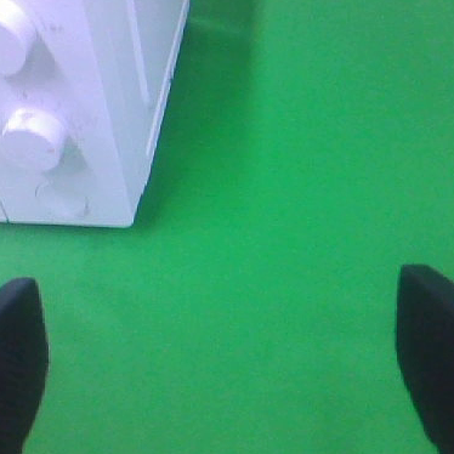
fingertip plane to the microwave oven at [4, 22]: 19.7 cm
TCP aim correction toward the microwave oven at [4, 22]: 9.5 cm to the left and 2.6 cm up
